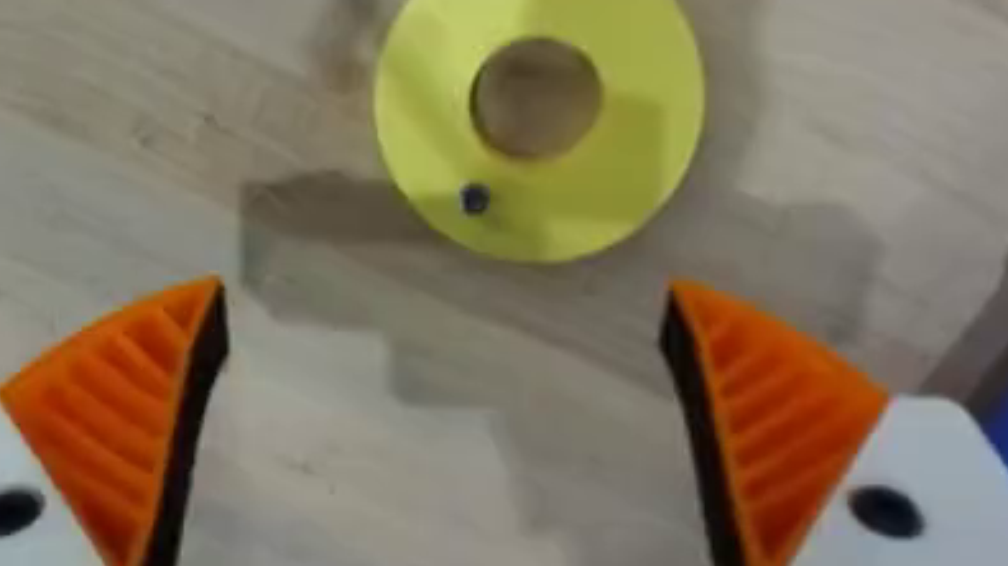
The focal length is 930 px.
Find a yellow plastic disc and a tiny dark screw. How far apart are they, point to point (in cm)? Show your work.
Yellow plastic disc: at (542, 93), depth ~ 26.4 cm
Tiny dark screw: at (475, 200), depth ~ 26.2 cm
Difference across the image ~ 3.6 cm
Depth difference = 26.4 - 26.2 = 0.2 cm
Straight-line distance = sqrt(difference across the image**2 + depth difference**2) = sqrt(3.6**2 + 0.2**2) = 3.6 cm
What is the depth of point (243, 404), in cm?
30.6
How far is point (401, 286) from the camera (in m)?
0.289
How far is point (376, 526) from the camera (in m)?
0.317
